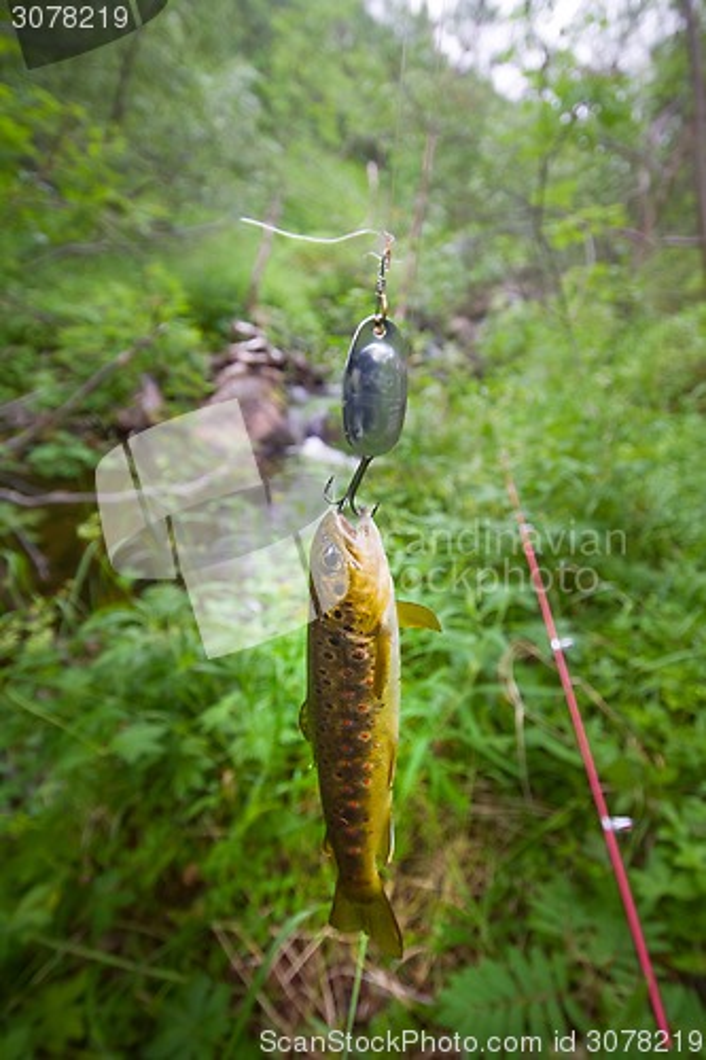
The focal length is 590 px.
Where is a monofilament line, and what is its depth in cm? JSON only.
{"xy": [312, 238], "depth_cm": 25.8}
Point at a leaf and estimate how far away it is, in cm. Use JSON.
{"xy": [507, 997], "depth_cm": 47.7}
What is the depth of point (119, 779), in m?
0.666
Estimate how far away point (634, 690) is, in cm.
64.4
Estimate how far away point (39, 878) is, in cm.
60.0
